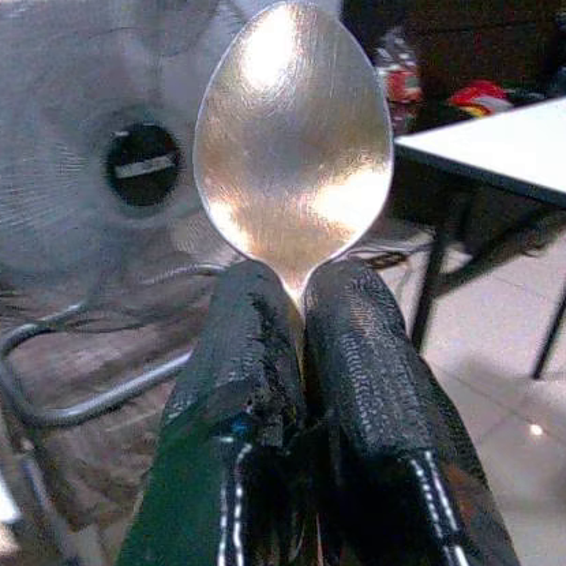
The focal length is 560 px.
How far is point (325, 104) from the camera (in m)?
0.114
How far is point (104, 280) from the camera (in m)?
0.660
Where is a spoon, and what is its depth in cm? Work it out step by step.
Pixel: (292, 143)
Opposite edges: (217, 230), (366, 59)
Size in pixels = sqrt((366 - 217)^2 + (230 - 59)^2) = 227 px
Actual size ≈ 4.7 cm
Distance from the camera = focal length * actual size / size in pixels = 560 * 4.7 / 227 = 11.6 cm
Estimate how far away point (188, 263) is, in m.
0.730
